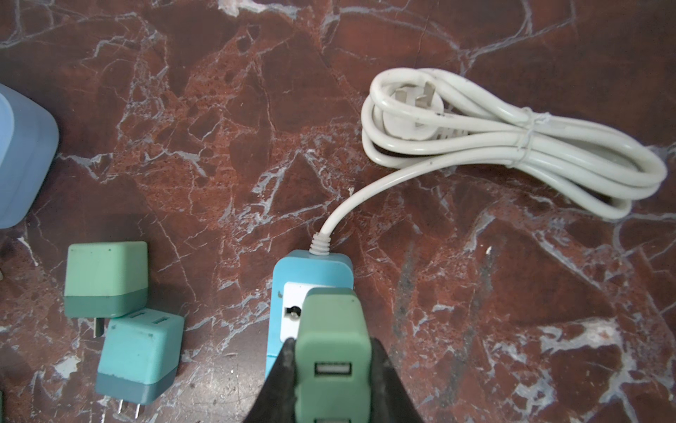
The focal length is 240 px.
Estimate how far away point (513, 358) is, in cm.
16.2
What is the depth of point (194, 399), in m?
0.177
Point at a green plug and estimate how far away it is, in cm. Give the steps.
Position in the image: (334, 342)
Edges: (295, 355), (371, 355)
Span in the image = 371 − 295 = 76 px
Real span ≈ 2.5 cm
Distance from the camera = focal length × real span ÷ span in the image = 240 × 2.5 ÷ 76 = 7.9 cm
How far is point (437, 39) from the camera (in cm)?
17.2
